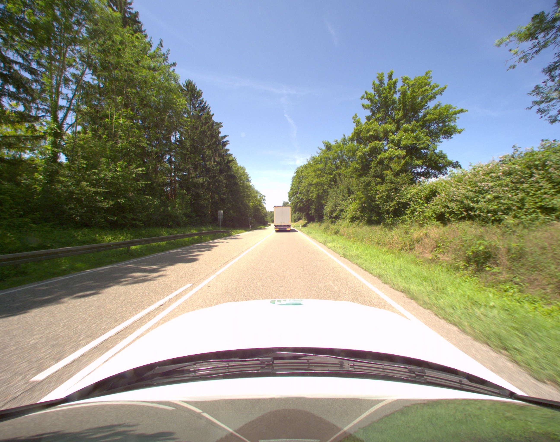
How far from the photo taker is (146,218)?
658 inches

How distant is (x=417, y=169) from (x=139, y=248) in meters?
20.6

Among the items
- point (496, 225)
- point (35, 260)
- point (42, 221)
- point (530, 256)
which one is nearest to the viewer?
point (530, 256)

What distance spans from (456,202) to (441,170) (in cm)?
957

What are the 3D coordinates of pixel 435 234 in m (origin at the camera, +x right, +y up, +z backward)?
(6.22, -0.61, -8.62)

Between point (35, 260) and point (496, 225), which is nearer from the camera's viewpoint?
point (35, 260)

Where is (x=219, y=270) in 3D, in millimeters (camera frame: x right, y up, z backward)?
(-2082, -1603, -6756)

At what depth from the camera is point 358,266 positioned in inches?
276

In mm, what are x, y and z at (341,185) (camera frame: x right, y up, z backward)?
(8328, 4849, -30149)

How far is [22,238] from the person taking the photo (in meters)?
8.52

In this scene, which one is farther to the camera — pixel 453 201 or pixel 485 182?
pixel 453 201

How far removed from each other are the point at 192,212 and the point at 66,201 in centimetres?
1724

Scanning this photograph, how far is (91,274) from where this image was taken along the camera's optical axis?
6.52 m

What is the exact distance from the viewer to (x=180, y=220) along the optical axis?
23.2 m

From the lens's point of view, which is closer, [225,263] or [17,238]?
[225,263]

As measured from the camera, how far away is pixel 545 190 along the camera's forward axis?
6306 millimetres

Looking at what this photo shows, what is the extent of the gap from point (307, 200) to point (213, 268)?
169ft

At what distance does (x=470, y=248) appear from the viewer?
581 centimetres

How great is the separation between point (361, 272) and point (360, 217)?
1603 centimetres

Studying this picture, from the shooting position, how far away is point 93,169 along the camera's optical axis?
41.6 feet

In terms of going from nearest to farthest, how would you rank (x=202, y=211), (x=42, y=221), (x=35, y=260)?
(x=35, y=260), (x=42, y=221), (x=202, y=211)

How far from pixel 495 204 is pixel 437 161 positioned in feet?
27.1

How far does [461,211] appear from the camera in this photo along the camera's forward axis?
8.62 meters
